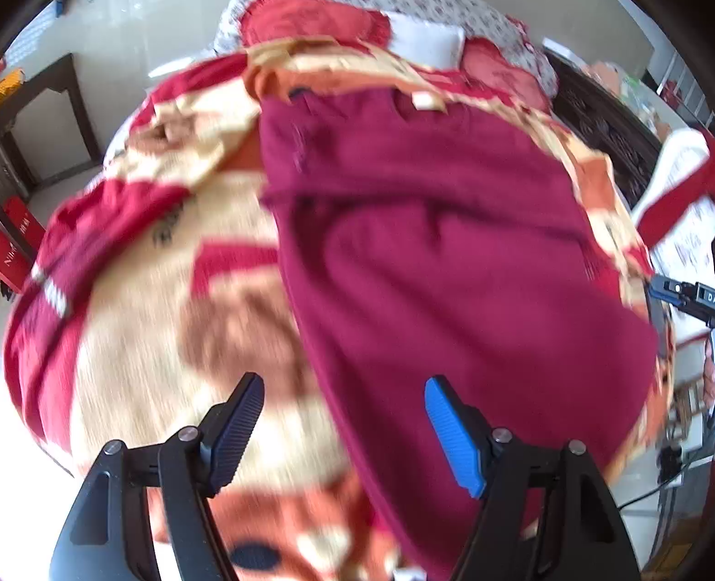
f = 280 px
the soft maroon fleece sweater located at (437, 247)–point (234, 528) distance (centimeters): 24
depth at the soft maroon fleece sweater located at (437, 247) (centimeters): 21
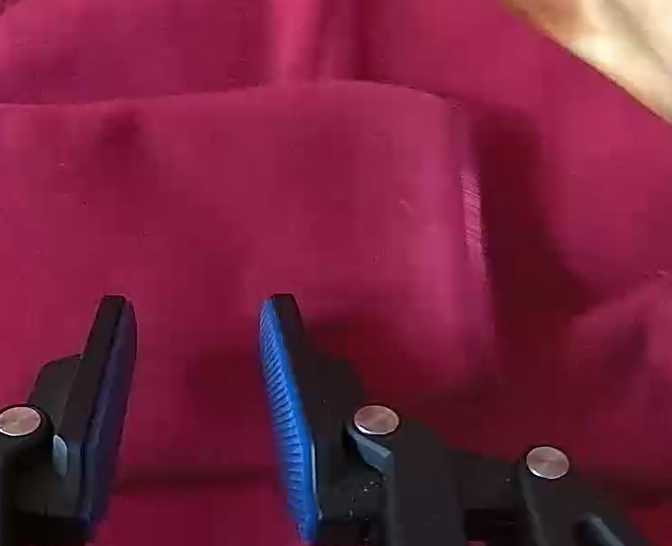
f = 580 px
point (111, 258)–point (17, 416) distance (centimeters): 6
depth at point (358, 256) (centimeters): 13
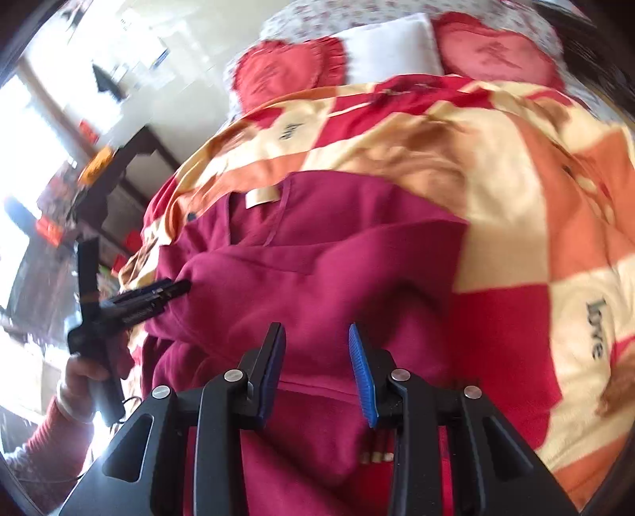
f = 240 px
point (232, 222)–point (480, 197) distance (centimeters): 29
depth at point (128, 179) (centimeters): 173
